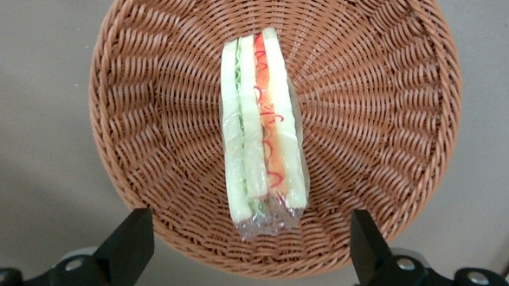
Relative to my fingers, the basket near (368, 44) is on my right.
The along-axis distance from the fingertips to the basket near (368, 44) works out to 14.4 centimeters.
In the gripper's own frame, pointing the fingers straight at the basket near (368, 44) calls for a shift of 9.0 centimeters right and 8.4 centimeters up.
